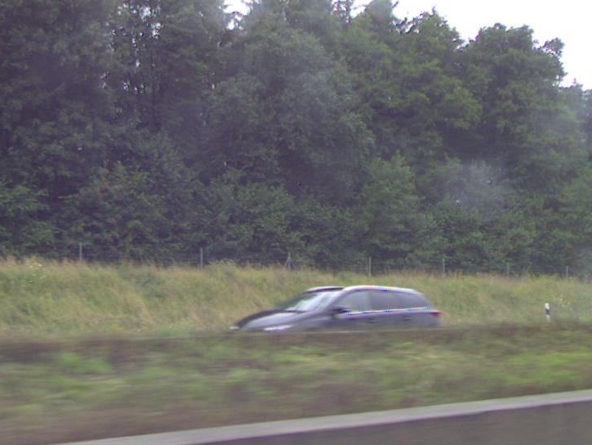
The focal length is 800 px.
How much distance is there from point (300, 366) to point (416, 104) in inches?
2334

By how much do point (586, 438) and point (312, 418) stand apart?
1639 millimetres

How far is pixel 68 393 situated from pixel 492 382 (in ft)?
6.93

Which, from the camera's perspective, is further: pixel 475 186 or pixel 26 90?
pixel 475 186

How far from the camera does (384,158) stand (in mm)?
54068

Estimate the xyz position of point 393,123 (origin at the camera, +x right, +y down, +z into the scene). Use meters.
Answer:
(6.93, -7.01, 62.60)

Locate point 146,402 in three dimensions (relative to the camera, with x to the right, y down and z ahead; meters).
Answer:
(-0.67, 0.78, 3.54)

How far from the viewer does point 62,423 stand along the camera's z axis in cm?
276

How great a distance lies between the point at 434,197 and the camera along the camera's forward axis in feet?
198

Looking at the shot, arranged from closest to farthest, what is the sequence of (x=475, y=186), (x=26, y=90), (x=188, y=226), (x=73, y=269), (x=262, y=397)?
(x=262, y=397) → (x=73, y=269) → (x=26, y=90) → (x=188, y=226) → (x=475, y=186)

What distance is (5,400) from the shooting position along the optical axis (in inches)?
132

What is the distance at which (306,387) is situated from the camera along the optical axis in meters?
3.85

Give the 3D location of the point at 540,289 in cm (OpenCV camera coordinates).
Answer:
(1248, 343, 4465)

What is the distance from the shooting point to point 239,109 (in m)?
49.4

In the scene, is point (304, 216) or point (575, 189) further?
point (575, 189)

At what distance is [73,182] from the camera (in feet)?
154

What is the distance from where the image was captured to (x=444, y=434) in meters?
3.50

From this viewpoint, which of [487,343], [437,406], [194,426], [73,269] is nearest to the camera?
[194,426]

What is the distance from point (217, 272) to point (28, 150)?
15012 mm

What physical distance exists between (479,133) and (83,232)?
37.4 metres

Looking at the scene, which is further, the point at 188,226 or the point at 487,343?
the point at 188,226

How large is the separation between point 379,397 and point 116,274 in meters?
27.4

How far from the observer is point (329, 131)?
5254 centimetres
